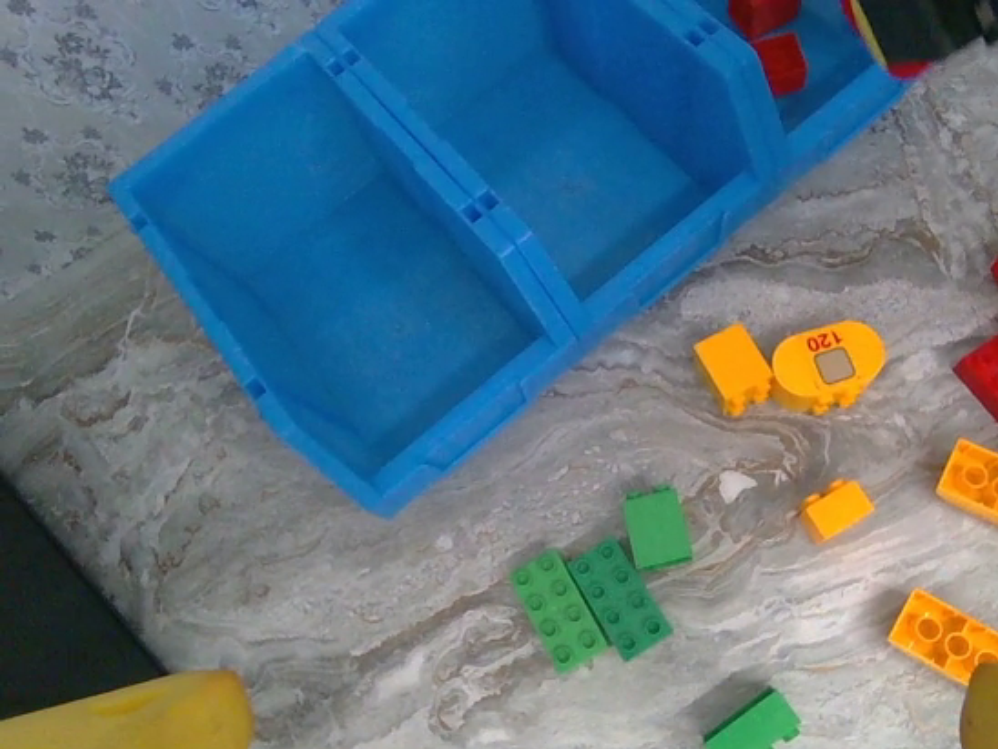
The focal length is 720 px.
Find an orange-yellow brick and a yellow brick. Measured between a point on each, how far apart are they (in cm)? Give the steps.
Orange-yellow brick: at (933, 629), depth ~ 37.4 cm
Yellow brick: at (827, 514), depth ~ 38.5 cm
Offset in the image plane ~ 8.0 cm
Depth offset = 38.5 - 37.4 = 1.1 cm
Total distance = sqrt(offset in the image plane**2 + depth offset**2) = sqrt(8.0**2 + 1.1**2) = 8.1 cm
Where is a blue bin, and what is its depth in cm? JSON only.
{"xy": [407, 223], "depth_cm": 50.1}
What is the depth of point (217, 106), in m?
0.415
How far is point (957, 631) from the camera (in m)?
0.375
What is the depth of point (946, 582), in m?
0.395
